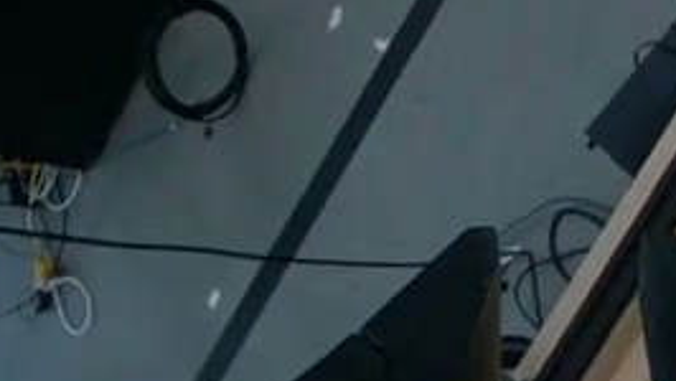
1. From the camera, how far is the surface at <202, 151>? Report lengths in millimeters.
Estimated at 2196 mm.
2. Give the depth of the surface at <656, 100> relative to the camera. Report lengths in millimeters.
Somewhere near 872 mm.
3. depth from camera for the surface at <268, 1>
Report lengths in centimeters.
Around 213.8 cm.
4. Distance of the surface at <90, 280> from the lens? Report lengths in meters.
It's roughly 2.397 m from the lens.
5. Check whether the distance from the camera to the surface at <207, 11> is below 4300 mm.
yes
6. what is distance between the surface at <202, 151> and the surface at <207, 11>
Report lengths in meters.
0.355 m or so.
